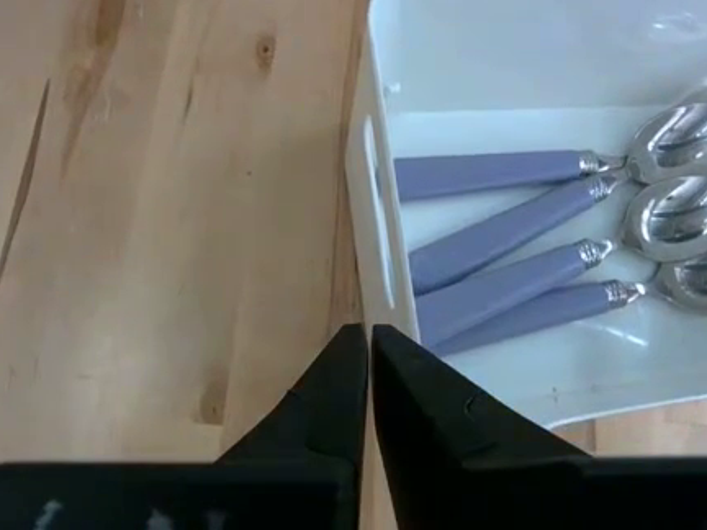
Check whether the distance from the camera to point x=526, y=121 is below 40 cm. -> yes
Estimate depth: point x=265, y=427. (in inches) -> Approximately 2.5 in.
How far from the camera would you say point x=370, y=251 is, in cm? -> It's roughly 17.2 cm from the lens.
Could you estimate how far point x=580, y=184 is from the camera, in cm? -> 22.4 cm.
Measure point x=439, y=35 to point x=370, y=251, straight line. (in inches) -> Roughly 3.1 in.
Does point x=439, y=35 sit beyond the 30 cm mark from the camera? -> no
